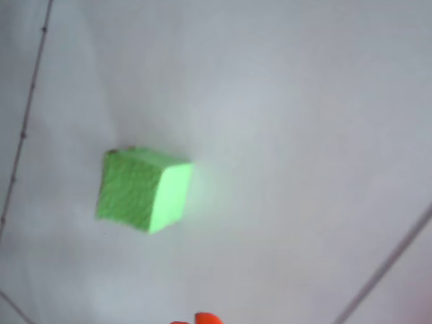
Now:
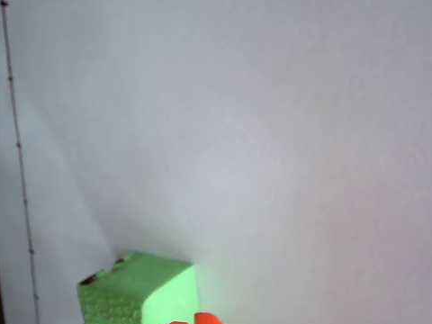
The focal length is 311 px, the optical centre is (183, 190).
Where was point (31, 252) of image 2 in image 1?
[23, 136]
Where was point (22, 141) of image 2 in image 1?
[50, 27]
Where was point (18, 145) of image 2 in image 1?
[44, 29]
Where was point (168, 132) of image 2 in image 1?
[205, 54]
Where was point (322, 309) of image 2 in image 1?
[279, 201]
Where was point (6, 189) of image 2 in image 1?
[11, 69]
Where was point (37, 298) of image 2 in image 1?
[13, 180]
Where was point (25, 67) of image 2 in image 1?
out of view
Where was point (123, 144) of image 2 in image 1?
[160, 54]
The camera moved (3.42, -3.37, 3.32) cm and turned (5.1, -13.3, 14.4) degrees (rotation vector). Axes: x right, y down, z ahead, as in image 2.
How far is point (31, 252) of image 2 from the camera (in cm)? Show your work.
Same point in image 1: (23, 136)
Lens distortion: small
Corrected for the turn = (23, 136) rotated by (-5.1, 13.3, -14.4) degrees = (102, 196)
Disparity in x = 102 − 31 = 71 px
Pixels from centre = 102 − 183 = -81 px
Depth = (focal length × move right − pixels from centre × move ahead) ÷ disparity = (311 × 3.42 − (-81) × 3.32) ÷ 71 = (1063.62 − (-268.92)) ÷ 71 = 1332.54 ÷ 71 = 18.8 cm
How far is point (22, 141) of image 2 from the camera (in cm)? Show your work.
Same point in image 1: (50, 27)
Lens distortion: small
Corrected for the turn = (50, 27) rotated by (-5.1, 13.3, -14.4) degrees = (103, 96)
Disparity in x = 103 − 22 = 81 px
Pixels from centre = 103 − 183 = -80 px
Depth = (focal length × move right − pixels from centre × move ahead) ÷ disparity = (311 × 3.42 − (-80) × 3.32) ÷ 81 = (1063.62 − (-265.6)) ÷ 81 = 1329.22 ÷ 81 = 16.4 cm
